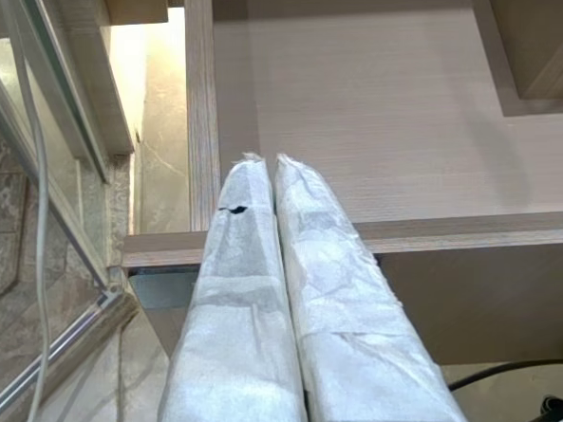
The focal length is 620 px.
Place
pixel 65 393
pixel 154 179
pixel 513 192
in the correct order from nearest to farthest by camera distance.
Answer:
pixel 513 192 < pixel 65 393 < pixel 154 179

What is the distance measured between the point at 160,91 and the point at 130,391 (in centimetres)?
35.4

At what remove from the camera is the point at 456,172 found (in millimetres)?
455

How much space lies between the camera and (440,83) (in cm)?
48.7

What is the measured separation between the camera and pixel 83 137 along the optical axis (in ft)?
1.84

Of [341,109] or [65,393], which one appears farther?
[65,393]

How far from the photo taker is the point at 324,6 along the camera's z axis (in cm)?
50.9

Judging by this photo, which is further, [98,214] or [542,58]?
[98,214]

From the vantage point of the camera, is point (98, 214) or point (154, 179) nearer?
point (98, 214)

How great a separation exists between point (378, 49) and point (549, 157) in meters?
0.15

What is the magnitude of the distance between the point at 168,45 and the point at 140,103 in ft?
0.34

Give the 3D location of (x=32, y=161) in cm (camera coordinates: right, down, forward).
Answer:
(-16.1, -3.2, 38.0)

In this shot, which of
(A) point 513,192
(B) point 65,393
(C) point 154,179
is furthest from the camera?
(C) point 154,179

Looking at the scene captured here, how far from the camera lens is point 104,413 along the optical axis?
0.57 meters

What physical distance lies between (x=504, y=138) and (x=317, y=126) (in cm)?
13.6

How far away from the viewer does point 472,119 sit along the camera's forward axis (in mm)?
476

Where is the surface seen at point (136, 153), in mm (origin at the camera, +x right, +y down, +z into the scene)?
(-166, -65, 674)

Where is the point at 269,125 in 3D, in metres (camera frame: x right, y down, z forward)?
(-0.013, -0.063, 0.456)

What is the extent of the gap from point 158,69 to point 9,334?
365mm

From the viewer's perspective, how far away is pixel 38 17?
0.43 meters

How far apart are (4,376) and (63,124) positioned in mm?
237

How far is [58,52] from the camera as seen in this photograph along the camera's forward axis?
46.4 centimetres

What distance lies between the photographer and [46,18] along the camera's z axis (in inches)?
17.33
